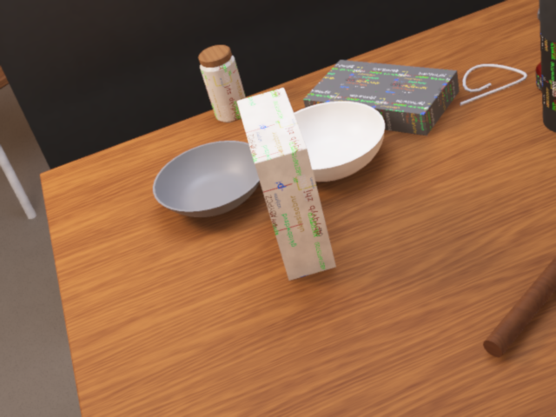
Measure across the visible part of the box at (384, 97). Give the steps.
Actual size ≈ 23.8 cm
Edge pixels: (311, 91), (449, 103)
Size in pixels = √((449 - 311)² + (103 - 91)²) = 139 px
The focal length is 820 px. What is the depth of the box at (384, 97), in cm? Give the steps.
Depth = focal length · actual size / size in pixels = 820 · 23.8 / 139 = 140.4 cm
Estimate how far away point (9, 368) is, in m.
2.106
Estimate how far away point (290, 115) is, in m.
1.068
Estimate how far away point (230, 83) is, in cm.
143.9
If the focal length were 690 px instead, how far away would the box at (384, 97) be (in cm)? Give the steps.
Depth = focal length · actual size / size in pixels = 690 · 23.8 / 139 = 118.1 cm
